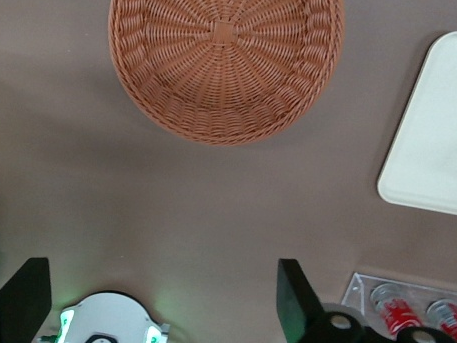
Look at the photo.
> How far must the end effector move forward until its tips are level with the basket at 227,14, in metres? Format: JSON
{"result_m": 0.386}
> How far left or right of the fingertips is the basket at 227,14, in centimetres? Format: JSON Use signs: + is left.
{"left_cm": -5.7}
